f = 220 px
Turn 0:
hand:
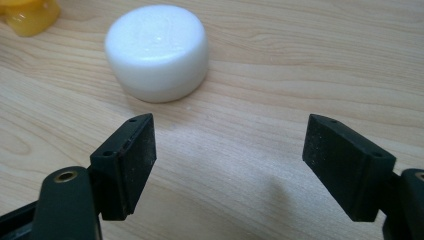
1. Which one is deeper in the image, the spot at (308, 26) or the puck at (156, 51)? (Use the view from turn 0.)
The spot at (308, 26)
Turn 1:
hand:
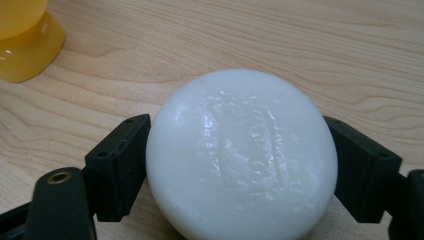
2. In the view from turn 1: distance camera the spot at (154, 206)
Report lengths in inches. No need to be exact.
4 inches
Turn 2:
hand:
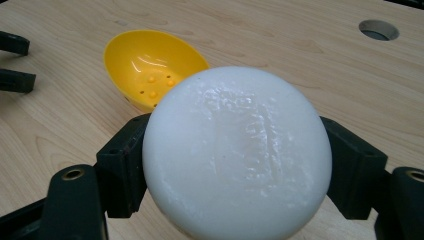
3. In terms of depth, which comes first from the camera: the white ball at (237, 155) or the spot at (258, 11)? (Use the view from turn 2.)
The white ball at (237, 155)
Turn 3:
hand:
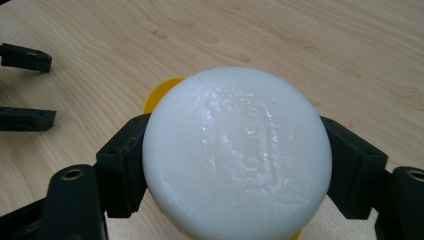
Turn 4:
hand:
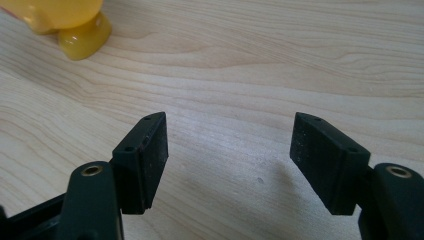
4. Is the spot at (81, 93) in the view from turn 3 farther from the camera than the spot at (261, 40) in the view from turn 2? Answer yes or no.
No
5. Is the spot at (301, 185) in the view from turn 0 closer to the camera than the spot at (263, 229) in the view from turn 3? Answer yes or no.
No
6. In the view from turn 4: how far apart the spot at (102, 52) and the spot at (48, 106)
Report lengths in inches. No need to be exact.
2 inches
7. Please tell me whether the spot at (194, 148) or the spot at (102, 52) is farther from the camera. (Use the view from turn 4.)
The spot at (102, 52)
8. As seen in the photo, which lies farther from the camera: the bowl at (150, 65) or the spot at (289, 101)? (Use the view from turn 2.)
The bowl at (150, 65)
